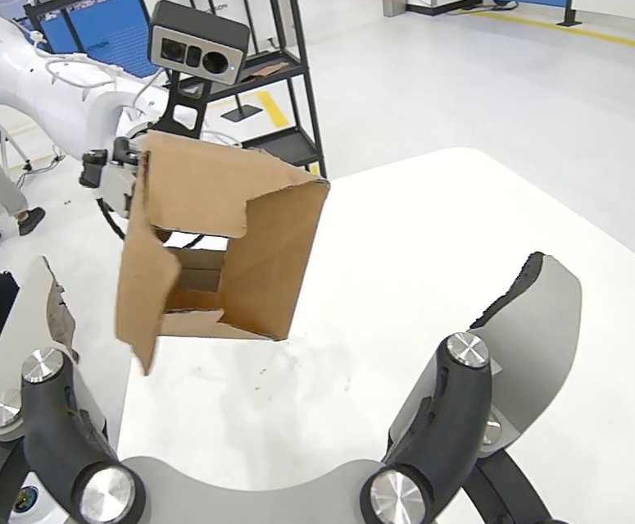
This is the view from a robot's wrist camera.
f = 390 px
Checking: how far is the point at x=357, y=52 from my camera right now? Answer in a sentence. The point at x=357, y=52 lies at roughly 378 cm from the camera.
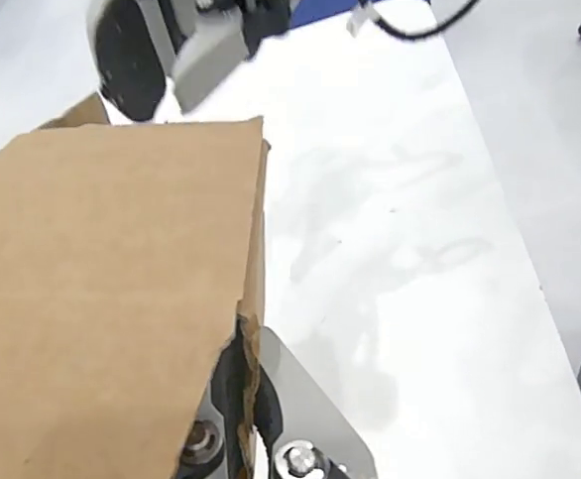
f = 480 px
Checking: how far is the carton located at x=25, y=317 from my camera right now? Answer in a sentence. The carton located at x=25, y=317 lies at roughly 7 cm from the camera.
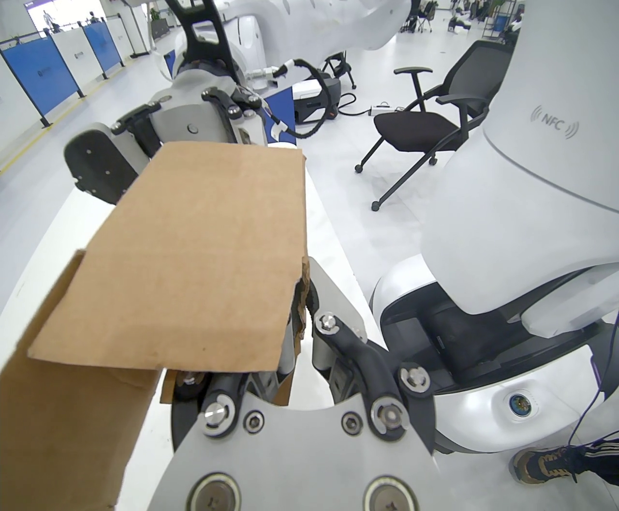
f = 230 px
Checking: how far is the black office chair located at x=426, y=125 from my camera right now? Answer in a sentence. The black office chair located at x=426, y=125 lies at roughly 127 cm from the camera.
